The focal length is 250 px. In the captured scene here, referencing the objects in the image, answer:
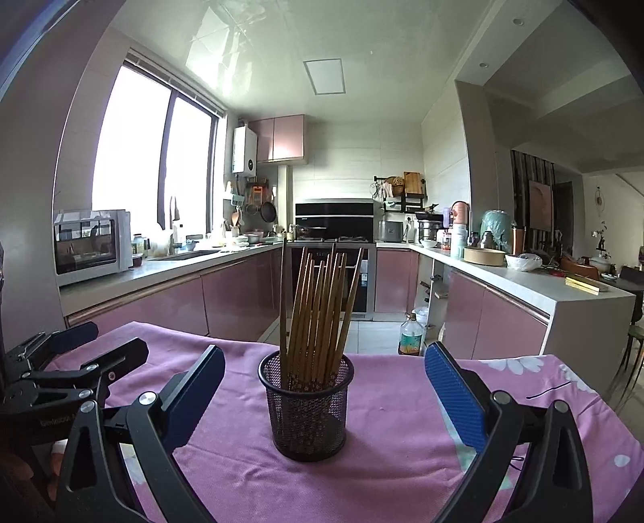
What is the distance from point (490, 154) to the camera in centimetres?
136.4

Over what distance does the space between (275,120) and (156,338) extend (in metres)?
2.79

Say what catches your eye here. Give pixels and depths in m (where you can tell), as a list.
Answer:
- microwave (90, 245)
- oven (361, 295)
- purple flowered tablecloth (403, 426): 0.239 m
- oil bottle (410, 335): 1.667 m
- black mesh cup (307, 410)

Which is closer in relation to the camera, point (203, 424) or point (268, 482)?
point (268, 482)

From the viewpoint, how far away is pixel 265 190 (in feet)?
9.01

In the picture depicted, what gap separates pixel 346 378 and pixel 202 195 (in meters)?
2.37

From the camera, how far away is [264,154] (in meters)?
2.50

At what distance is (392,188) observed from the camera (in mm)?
2590

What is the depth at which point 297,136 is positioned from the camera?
242.2cm

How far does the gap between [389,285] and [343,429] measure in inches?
87.38

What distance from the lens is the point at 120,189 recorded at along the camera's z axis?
105.9cm

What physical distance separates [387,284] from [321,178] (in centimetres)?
145.2

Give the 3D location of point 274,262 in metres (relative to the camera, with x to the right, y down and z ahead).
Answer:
(-0.448, -0.142, 2.232)

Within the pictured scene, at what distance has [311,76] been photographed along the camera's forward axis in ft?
5.15

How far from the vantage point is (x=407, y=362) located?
1.192 feet

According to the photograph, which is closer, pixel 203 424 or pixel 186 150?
pixel 203 424

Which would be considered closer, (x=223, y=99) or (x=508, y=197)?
(x=223, y=99)

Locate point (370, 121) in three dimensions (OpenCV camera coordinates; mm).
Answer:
(558, -1887, 2497)
